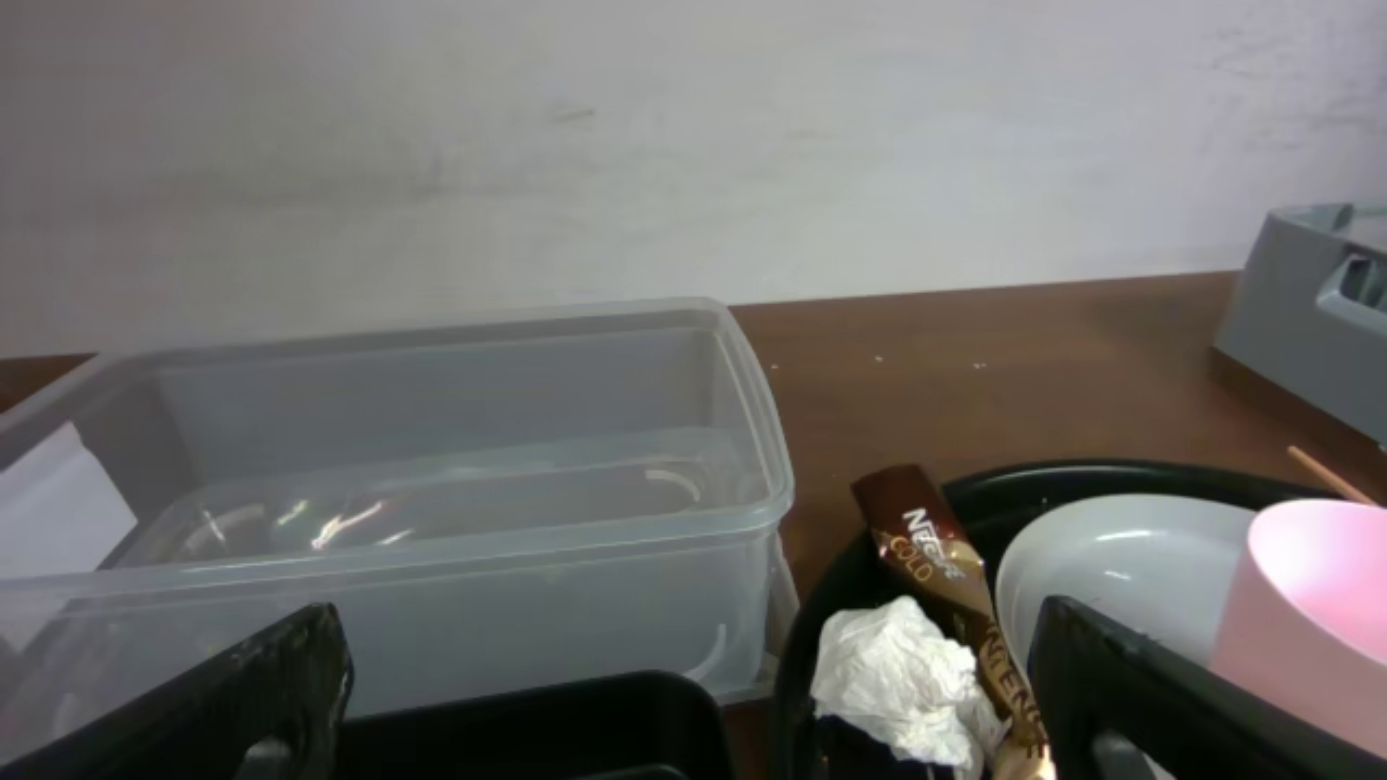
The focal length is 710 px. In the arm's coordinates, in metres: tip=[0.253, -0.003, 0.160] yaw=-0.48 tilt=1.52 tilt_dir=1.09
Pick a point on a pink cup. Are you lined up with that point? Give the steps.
Pink cup: at (1303, 629)
Going straight down, the gripper lands: below the picture
Gap right in the picture ~ 0.172 m
Gap up in the picture ~ 0.075 m
Picture right, in the arm's axes = (cos(yaw), sin(yaw)) = (cos(-0.48), sin(-0.48)) = (0.887, -0.462)
Picture up, in the arm's axes = (-sin(yaw), cos(yaw)) = (0.462, 0.887)
Move = gap right * picture right + gap up * picture up = 0.172 * (0.887, -0.462) + 0.075 * (0.462, 0.887) = (0.187, -0.013) m
New position = tip + move = (0.253, -0.003) + (0.187, -0.013) = (0.440, -0.016) m
Distance to move = sqrt(0.187**2 + (-0.013)**2) = 0.187 m
Lined up (within 0.02 m)? 0.187 >= 0.02, so no
